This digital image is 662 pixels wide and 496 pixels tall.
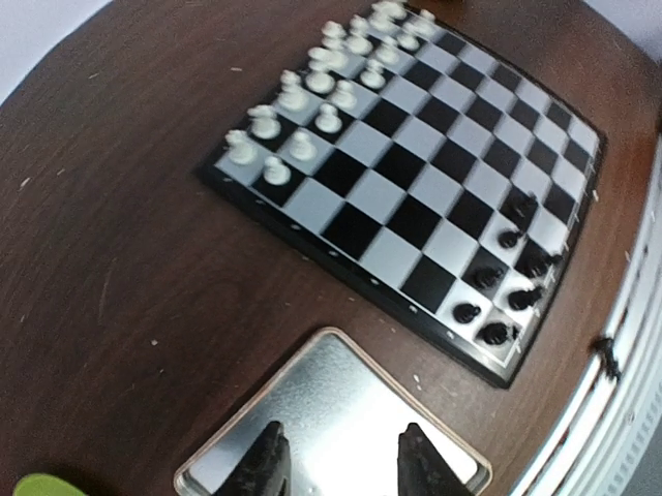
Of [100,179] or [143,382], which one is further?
[100,179]

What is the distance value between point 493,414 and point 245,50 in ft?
1.28

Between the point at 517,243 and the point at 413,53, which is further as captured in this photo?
the point at 413,53

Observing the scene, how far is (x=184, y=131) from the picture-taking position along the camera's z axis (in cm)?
27.0

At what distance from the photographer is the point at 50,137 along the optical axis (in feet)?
0.88

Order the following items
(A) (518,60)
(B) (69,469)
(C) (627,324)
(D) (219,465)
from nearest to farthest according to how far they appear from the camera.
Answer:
(D) (219,465)
(B) (69,469)
(C) (627,324)
(A) (518,60)

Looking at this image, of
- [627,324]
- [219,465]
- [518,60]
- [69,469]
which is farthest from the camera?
[518,60]

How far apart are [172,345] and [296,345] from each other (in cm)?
9.2

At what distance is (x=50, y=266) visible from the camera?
0.777 ft

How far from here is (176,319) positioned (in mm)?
234

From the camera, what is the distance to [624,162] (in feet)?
0.95

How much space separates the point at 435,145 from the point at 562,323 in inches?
7.06

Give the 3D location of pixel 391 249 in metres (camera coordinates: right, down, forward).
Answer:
(0.035, -0.006, 0.236)

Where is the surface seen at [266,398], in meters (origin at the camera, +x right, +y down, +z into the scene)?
(-0.051, 0.096, 0.222)

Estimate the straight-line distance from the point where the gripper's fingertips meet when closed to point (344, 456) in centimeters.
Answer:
14.9

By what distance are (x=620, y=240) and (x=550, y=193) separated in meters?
0.10

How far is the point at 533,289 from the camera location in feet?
0.72

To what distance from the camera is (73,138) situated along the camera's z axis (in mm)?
267

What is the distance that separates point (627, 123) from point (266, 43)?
0.43 metres

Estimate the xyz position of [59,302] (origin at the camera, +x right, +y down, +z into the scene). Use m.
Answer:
(-0.240, 0.038, 0.230)

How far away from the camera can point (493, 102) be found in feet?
0.89

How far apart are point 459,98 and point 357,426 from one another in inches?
10.81

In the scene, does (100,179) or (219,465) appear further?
(100,179)

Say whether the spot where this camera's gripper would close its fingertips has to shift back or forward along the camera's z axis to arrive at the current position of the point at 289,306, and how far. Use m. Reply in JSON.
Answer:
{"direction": "forward", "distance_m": 0.147}

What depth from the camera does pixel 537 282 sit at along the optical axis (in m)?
0.23

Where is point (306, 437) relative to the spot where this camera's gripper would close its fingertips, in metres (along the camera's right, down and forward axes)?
(-0.024, 0.071, 0.125)

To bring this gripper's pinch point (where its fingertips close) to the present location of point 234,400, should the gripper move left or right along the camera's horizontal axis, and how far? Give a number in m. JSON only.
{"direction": "left", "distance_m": 0.075}
